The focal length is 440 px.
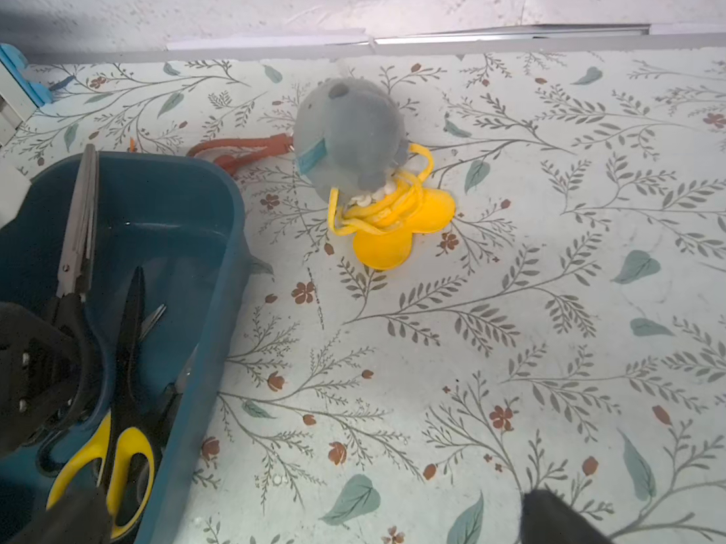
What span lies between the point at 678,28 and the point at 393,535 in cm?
47.1

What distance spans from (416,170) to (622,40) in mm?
236

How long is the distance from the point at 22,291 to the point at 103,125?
17.8 cm

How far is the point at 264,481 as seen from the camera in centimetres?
25.5

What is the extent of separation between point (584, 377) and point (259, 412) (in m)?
0.197

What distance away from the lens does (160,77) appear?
1.368 feet

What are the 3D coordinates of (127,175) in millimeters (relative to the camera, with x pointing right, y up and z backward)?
(-171, 66, -300)

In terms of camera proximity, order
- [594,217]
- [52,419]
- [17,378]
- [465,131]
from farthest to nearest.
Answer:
[465,131], [594,217], [52,419], [17,378]

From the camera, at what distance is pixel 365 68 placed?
410 mm

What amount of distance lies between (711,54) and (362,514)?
433 millimetres

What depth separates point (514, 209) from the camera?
334 mm

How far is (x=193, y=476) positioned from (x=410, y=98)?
0.321m

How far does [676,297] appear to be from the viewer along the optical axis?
11.88 inches

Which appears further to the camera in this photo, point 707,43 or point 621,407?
point 707,43

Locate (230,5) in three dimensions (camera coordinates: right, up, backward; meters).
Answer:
(-0.138, 0.256, -0.437)

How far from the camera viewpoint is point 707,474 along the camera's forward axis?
257 mm

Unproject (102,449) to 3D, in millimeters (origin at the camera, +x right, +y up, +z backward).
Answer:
(-159, -101, -252)

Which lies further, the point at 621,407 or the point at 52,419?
the point at 621,407

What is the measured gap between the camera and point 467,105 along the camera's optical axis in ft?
1.253

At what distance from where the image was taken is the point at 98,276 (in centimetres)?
31.8

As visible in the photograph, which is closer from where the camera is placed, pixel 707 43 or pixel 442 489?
pixel 442 489

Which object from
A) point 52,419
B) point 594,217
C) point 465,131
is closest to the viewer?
point 52,419

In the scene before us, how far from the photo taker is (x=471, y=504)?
251 mm
